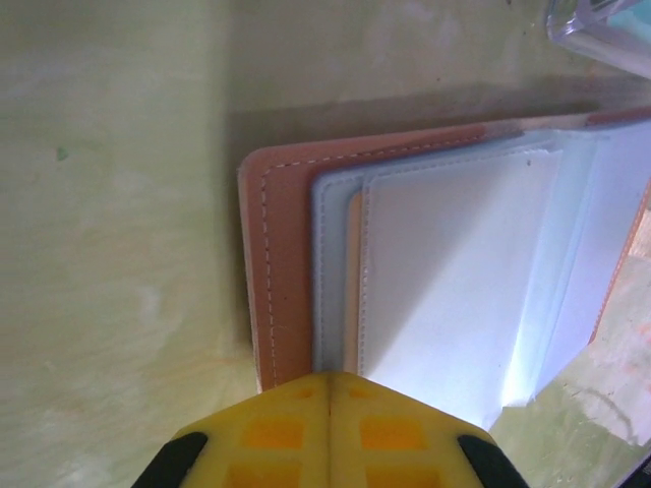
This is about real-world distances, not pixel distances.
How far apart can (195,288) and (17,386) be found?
3.1 centimetres

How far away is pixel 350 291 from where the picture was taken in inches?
3.36

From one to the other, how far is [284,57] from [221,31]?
1.2 cm

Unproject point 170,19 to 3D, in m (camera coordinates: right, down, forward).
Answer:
(-0.023, -0.034, 0.060)

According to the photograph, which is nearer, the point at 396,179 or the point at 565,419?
the point at 396,179

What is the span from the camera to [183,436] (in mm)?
64

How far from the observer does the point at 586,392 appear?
0.22m

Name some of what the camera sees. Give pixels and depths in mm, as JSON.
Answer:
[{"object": "desk", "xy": [112, 203], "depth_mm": 63}, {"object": "open card holder", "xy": [437, 264], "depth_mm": 95}]

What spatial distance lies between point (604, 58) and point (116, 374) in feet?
0.53

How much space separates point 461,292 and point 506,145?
38mm

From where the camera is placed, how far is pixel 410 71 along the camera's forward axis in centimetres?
8.7

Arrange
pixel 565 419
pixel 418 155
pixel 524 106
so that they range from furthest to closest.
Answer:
pixel 565 419 > pixel 524 106 > pixel 418 155

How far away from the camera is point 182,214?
0.07m

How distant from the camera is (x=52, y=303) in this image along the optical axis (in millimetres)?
63

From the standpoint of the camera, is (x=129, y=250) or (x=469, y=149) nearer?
(x=129, y=250)

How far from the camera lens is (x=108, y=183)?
62 mm

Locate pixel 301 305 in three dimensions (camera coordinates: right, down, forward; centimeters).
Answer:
(-0.5, 1.3, 8.2)

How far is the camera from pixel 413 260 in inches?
3.57
